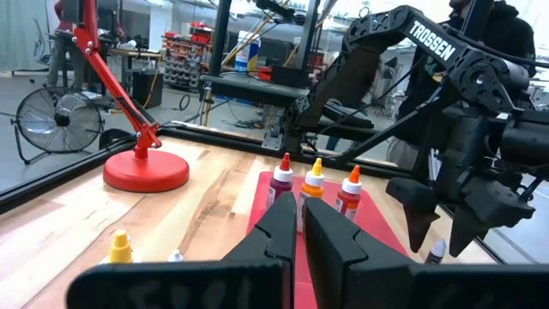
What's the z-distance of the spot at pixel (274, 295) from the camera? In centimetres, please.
3.5 centimetres.
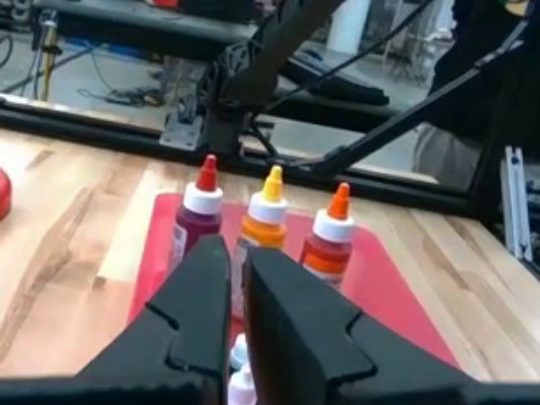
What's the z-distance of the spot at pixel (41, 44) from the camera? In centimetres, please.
119.9 centimetres.
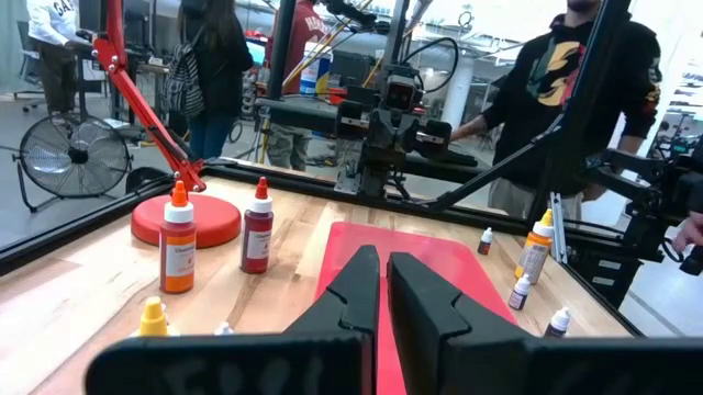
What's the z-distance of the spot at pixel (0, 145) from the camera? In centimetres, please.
271.2 centimetres.
